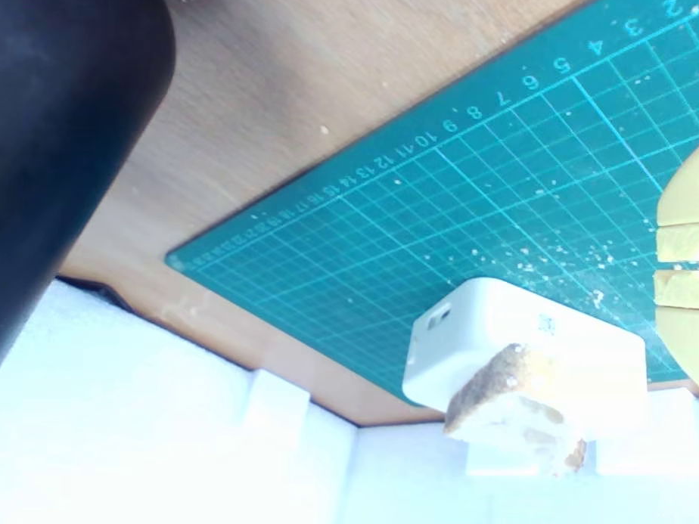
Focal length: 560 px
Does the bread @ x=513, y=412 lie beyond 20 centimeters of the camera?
Yes
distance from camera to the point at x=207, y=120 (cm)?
Close to 32.0 centimeters.
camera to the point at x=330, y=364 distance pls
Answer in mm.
About 571 millimeters from the camera.
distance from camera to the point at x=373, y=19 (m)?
Estimated at 0.245 meters.
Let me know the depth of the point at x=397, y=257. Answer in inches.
Maybe 15.0 inches.
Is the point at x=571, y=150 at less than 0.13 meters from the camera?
No
